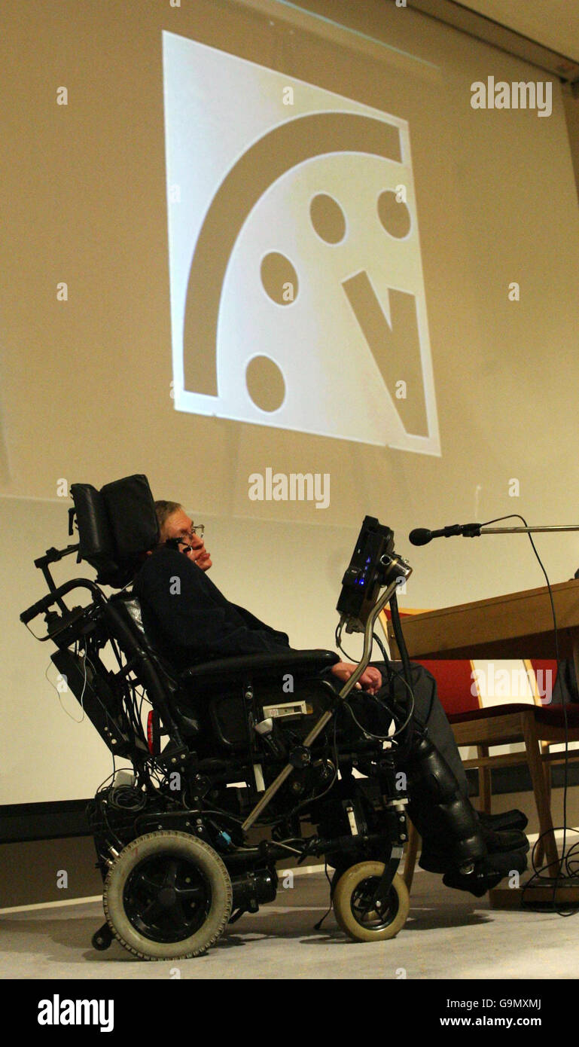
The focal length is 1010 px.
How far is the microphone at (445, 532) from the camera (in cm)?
204.1
